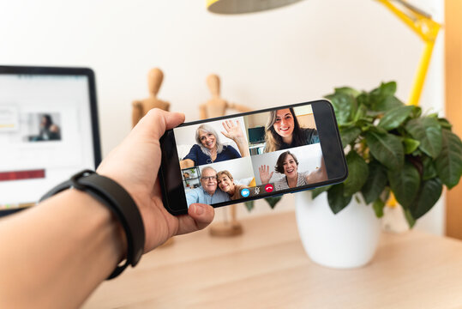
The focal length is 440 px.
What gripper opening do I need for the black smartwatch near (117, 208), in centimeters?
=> 1.7
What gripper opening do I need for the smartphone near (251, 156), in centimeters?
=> 7.7
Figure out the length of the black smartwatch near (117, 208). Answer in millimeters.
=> 71
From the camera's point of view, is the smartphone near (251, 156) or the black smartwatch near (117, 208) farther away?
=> smartphone
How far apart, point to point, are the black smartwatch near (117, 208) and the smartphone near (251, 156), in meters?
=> 0.138
